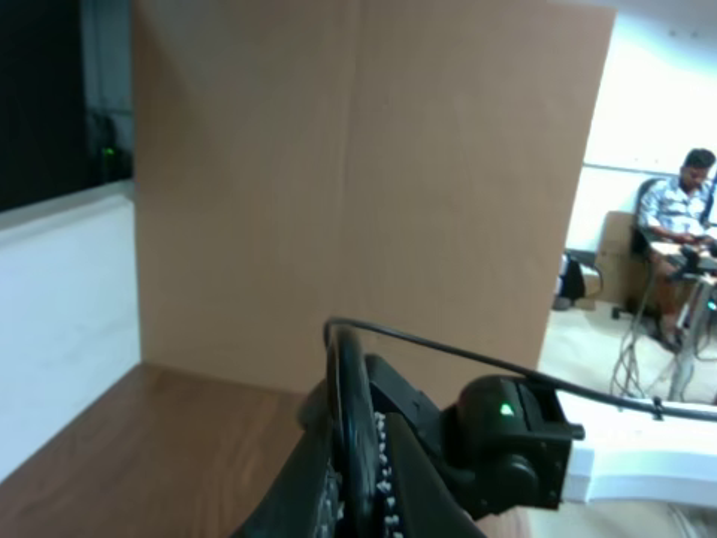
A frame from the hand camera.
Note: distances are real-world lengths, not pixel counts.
1. How far is it from point (702, 458) over to point (5, 305)? Tell me briefly.
82.6 centimetres
2. Point (657, 449) is how far from point (620, 115)? Tell me briefly.
Around 372.0 centimetres, point to point.
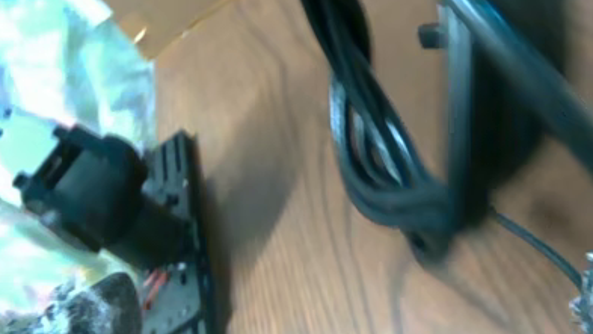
3. How far is it from point (26, 133) over to point (125, 50)? Tell me briefly.
62.0 centimetres
4. Point (574, 203) is how far from point (285, 268)? Tell me briefly.
Around 24.0 centimetres, point to point.
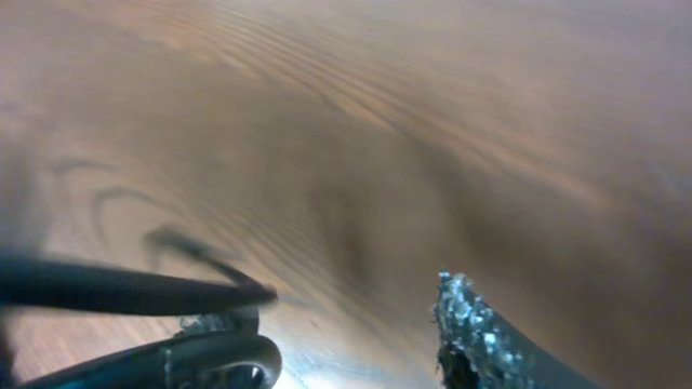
5. How far is it from point (481, 108) over to point (651, 353)? Tell me briefly.
23.0 centimetres
6. Point (559, 351) is how far from point (165, 267)? Tell me briefly.
Around 34.2 centimetres, point to point.
